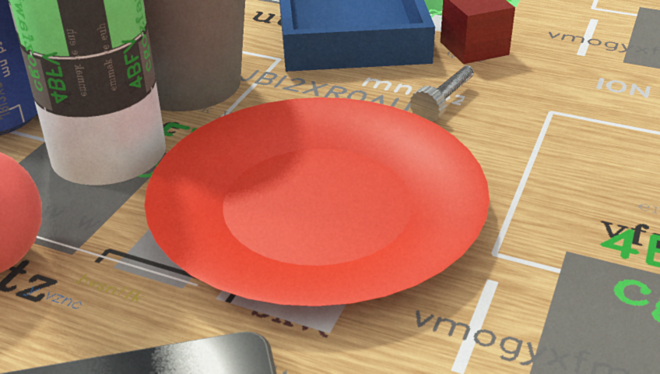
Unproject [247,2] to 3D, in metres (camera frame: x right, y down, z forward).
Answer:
(-0.058, -0.130, 0.593)

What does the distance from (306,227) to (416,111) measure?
11.4cm

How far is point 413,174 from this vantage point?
0.41 meters

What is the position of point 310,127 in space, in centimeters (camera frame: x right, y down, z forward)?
(-1.0, -3.1, 44.2)

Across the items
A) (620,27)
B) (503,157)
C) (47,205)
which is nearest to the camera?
(47,205)

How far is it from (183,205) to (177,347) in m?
0.09

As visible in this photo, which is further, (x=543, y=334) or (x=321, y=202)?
(x=321, y=202)

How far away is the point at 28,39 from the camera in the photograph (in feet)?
1.24

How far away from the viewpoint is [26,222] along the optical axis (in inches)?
13.73

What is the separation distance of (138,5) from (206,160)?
0.08 metres

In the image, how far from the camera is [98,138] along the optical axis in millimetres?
405

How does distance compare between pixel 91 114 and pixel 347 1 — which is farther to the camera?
pixel 347 1

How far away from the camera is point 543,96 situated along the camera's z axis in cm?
48.4

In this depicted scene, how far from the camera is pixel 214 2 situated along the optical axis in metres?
0.44

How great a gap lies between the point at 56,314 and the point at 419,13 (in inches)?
11.34

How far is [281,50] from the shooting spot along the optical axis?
53.5cm

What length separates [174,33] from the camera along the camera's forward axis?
0.44 metres
